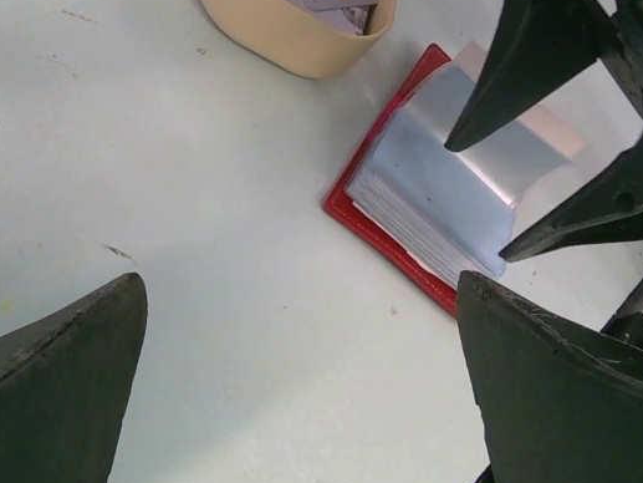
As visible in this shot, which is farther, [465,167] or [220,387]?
[465,167]

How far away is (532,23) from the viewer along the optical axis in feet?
0.681

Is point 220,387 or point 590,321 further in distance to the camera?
point 590,321

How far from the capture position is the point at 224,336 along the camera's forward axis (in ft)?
0.715

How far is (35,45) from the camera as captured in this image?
21.8cm

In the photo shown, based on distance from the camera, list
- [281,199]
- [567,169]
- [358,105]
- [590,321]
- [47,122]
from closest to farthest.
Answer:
[47,122] → [281,199] → [358,105] → [590,321] → [567,169]

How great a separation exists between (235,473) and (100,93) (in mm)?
165

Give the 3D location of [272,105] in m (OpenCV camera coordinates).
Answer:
(-0.025, -0.071, 0.274)

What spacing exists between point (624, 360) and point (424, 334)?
0.187 m

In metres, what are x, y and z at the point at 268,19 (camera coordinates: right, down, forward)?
(-0.026, -0.107, 0.251)

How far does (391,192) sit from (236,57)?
10.6 centimetres

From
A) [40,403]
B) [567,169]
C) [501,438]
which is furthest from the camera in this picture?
[567,169]

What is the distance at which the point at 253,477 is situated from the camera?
0.204 metres

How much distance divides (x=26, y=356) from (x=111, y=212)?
0.132m

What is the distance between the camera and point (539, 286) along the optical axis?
333 millimetres

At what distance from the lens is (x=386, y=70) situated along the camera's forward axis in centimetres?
33.2

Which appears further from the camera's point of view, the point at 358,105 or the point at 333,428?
the point at 358,105

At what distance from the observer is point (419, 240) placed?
0.897ft

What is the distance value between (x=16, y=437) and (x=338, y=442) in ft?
0.540

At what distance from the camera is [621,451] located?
7.5 centimetres

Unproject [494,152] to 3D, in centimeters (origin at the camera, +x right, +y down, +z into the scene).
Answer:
(10.1, -5.2, 31.4)

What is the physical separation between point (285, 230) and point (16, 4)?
0.500 feet

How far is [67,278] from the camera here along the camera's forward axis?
0.637ft
